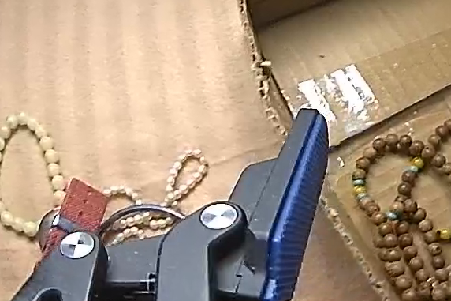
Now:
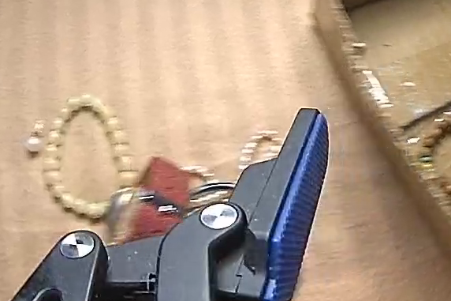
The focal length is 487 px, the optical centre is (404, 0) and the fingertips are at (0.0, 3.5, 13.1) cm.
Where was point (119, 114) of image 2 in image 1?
[53, 132]
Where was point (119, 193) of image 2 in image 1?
[51, 212]
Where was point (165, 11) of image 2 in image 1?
[100, 25]
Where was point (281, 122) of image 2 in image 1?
[208, 141]
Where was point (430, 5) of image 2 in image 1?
[372, 10]
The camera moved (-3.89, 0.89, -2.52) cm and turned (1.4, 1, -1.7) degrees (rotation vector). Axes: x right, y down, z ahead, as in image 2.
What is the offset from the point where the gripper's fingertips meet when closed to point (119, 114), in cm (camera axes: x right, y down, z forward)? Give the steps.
Match in image 1: (53, 132)
Lens distortion: too large to triangulate
Estimated depth ≈ 22.0 cm
Right of the camera ≈ -15.1 cm
Down from the camera ≈ 6.0 cm
From the fingertips = (right, down, depth) - fingertips = (-15.1, 6.0, 22.0) - (0.0, 3.5, 13.1) = (-15.1, 2.5, 8.9) cm
Is that point where the fingertips would close? no
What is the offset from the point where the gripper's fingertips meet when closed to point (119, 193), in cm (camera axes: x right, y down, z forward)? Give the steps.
Match in image 1: (51, 212)
Lens distortion: too large to triangulate
Estimated depth ≈ 18.9 cm
Right of the camera ≈ -13.6 cm
Down from the camera ≈ 9.2 cm
From the fingertips = (right, down, depth) - fingertips = (-13.6, 9.2, 18.9) - (0.0, 3.5, 13.1) = (-13.6, 5.7, 5.8) cm
Is that point where the fingertips would close? no
